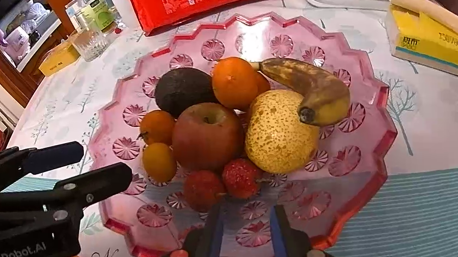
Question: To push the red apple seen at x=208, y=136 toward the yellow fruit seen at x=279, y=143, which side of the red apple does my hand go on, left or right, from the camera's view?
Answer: Left

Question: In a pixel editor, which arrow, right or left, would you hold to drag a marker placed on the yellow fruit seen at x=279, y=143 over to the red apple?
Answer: Left

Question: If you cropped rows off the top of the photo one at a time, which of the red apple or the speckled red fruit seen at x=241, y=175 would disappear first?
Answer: The red apple

